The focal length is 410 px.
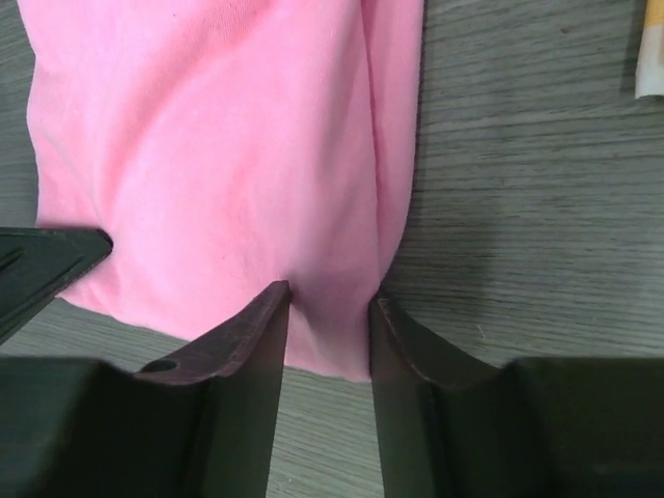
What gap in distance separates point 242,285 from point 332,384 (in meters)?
0.055

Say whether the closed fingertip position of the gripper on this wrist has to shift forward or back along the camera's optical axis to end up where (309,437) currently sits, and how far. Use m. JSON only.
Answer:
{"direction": "forward", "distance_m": 0.031}

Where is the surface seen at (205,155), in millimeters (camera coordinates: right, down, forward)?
(-51, -37, 161)

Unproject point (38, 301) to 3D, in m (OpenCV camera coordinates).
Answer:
(-0.140, 0.025, 0.191)

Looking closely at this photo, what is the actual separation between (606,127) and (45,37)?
231mm

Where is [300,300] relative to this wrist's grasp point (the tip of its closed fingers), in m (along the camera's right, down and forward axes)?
(-0.009, 0.000, -0.006)

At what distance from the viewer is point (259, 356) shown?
3.70 inches

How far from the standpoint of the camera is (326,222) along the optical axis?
0.133 m

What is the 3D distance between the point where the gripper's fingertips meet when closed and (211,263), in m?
0.054

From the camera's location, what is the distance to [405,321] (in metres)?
0.106

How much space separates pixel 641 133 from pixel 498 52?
45 mm

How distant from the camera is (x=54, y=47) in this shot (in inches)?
7.30

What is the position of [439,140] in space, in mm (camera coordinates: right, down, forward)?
(34, -35, 131)

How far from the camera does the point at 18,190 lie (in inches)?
10.25

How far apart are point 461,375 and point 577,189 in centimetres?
7.6

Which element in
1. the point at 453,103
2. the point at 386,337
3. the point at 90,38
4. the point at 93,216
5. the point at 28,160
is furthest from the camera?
the point at 28,160

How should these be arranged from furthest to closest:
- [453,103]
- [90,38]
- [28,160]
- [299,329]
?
[28,160], [90,38], [299,329], [453,103]

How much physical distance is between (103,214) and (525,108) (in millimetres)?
190

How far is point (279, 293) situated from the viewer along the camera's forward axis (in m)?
0.133

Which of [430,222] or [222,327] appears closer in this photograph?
[222,327]

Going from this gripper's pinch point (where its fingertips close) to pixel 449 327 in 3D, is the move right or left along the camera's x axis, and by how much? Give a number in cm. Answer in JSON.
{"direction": "right", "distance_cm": 4.3}

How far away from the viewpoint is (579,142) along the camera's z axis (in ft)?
0.372

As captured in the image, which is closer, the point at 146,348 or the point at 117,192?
the point at 117,192

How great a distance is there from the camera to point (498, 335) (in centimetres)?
13.4

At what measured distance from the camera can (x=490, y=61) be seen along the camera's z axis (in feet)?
0.394

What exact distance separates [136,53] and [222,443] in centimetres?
15.5

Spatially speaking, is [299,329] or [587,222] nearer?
[587,222]
